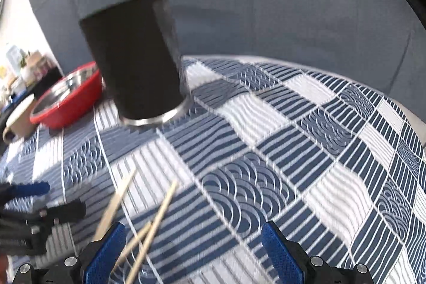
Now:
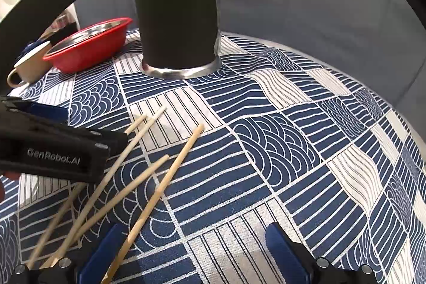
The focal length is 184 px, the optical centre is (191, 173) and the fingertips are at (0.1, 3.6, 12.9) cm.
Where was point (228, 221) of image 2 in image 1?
[200, 273]
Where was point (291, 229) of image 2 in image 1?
[258, 273]
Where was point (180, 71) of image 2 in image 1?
[154, 119]
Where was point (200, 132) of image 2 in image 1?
[173, 191]
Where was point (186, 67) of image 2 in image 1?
[158, 114]
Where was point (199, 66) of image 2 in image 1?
[170, 110]
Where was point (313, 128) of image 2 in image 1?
[289, 158]
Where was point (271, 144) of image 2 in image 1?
[241, 190]
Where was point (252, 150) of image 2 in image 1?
[221, 202]
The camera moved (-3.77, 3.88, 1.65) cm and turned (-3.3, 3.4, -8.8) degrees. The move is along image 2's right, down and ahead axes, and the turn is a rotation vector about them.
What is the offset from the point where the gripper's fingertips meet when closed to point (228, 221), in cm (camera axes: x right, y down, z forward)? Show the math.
In image 1: (200, 273)
Lens distortion: large, but it mostly cancels out here
Corrected for the turn = (200, 273) rotated by (3.3, -3.4, 8.8) degrees = (175, 259)
Shift in x = 175 - 228 = -53 px
Pixels from centre = 175 - 191 = -16 px
Depth = (focal length * move right - pixels from centre * move ahead) / shift = (184 * (-3.77) - (-16) * 1.65) / (-53) = (-693.68 - (-26.4)) / (-53) = -667.28 / (-53) = 12.6 cm
Right of the camera: about 2.7 cm
Down from the camera: about 3.4 cm
From the fingertips = (right, down, depth) - fingertips = (2.7, 3.4, 12.6) - (0.1, 3.6, 12.9) = (2.6, -0.2, -0.3) cm
Between the fingers? maybe
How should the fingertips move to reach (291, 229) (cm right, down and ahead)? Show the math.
In image 1: (258, 273)
Lens distortion: too large to triangulate
Depth: about 11.3 cm
Right of the camera: about 7.1 cm
Down from the camera: about 4.0 cm
From the fingertips = (right, down, depth) - fingertips = (7.1, 4.0, 11.3) - (0.1, 3.6, 12.9) = (7.0, 0.4, -1.6) cm
Between the fingers? no
